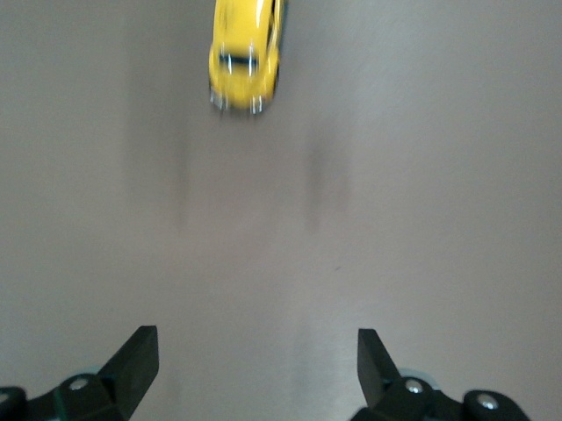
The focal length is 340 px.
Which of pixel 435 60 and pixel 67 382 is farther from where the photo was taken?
pixel 435 60

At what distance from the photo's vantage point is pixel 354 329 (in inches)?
9.73

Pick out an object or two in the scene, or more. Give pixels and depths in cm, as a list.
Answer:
- car (245, 55): 20.6 cm

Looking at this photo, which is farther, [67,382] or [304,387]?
[304,387]

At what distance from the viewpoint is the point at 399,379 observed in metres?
0.110

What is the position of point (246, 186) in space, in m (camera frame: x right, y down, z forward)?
(-0.026, -0.018, 0.245)

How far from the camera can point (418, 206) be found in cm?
23.9

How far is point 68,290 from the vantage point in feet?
0.845

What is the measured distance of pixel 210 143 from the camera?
244mm

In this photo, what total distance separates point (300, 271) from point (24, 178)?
21.9cm

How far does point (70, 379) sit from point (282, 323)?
0.160 metres

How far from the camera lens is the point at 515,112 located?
23.0 cm

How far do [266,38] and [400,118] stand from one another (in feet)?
0.344

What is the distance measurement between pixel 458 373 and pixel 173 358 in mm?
211

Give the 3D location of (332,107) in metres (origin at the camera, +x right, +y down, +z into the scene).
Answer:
(0.034, -0.073, 0.237)

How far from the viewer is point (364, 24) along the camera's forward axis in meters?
0.232

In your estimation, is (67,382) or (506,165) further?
(506,165)

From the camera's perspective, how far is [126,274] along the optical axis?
25.4 centimetres
